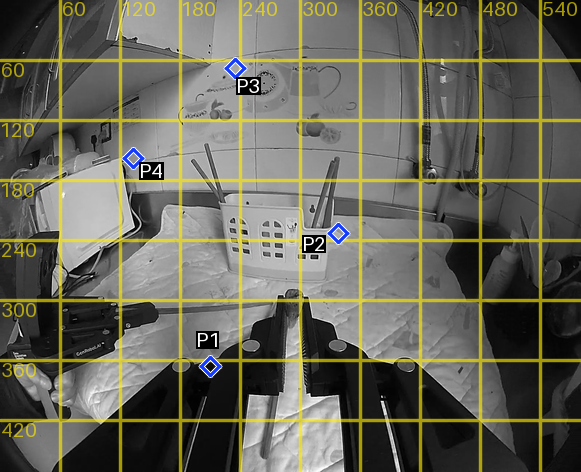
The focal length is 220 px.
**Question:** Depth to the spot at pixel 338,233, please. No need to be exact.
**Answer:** ~20 inches

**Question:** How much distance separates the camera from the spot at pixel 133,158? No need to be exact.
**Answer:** ~23 inches

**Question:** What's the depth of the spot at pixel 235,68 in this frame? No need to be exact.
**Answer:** ~16 inches

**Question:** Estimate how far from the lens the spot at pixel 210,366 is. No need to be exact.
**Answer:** ~3 inches

